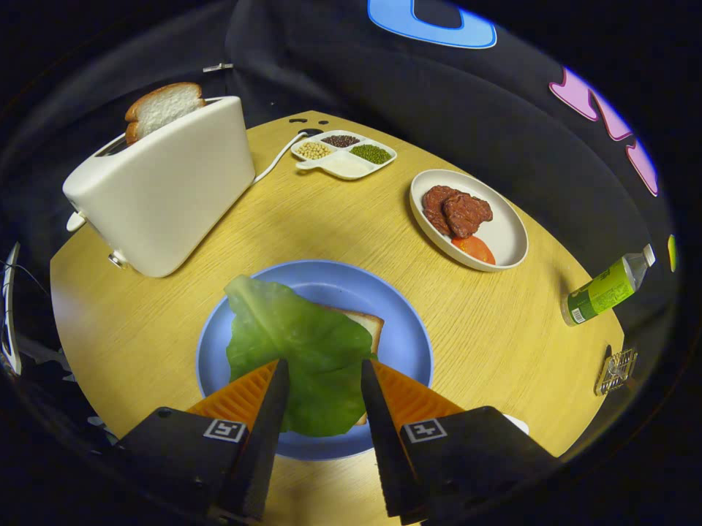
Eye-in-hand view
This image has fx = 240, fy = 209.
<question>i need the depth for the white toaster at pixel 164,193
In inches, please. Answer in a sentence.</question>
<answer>The distance from the camera to the white toaster at pixel 164,193 is 6.3 in.</answer>
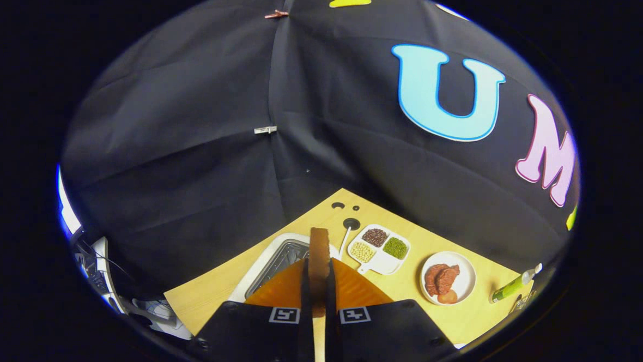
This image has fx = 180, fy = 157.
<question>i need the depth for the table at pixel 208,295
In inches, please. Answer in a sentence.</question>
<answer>The distance from the camera to the table at pixel 208,295 is 10.9 in.</answer>
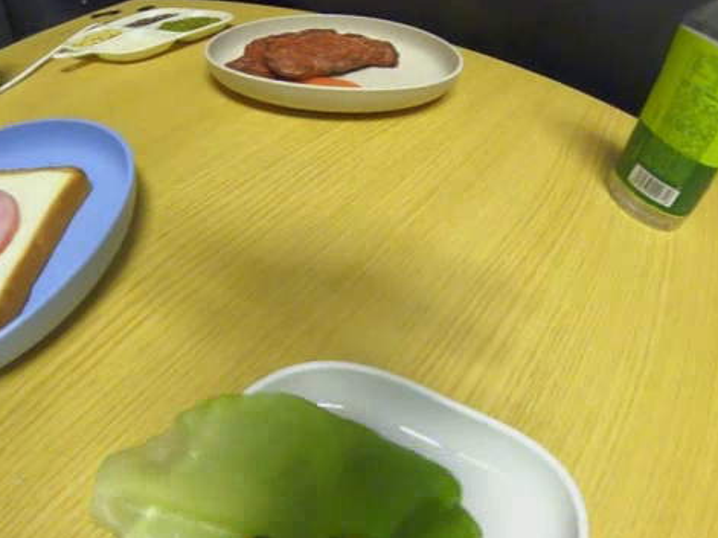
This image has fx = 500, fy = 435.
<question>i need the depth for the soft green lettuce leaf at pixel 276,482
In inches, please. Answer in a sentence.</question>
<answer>The distance from the camera to the soft green lettuce leaf at pixel 276,482 is 5.2 in.</answer>
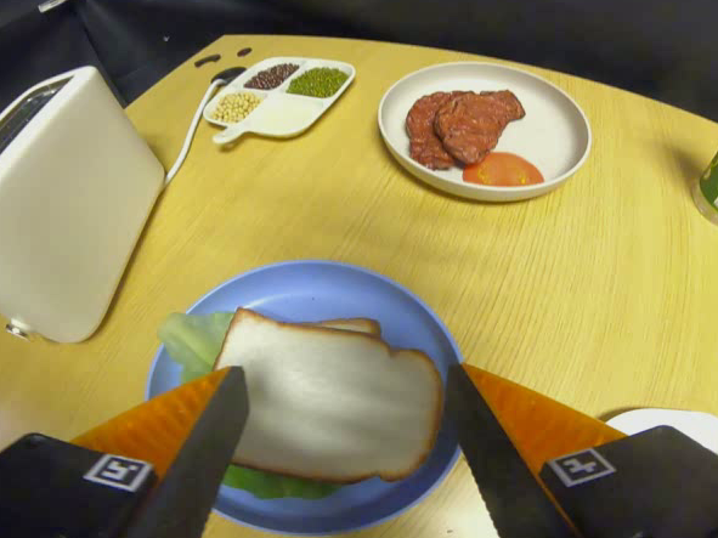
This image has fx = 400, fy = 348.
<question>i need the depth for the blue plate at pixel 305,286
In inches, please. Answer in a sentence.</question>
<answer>The distance from the camera to the blue plate at pixel 305,286 is 10.8 in.</answer>
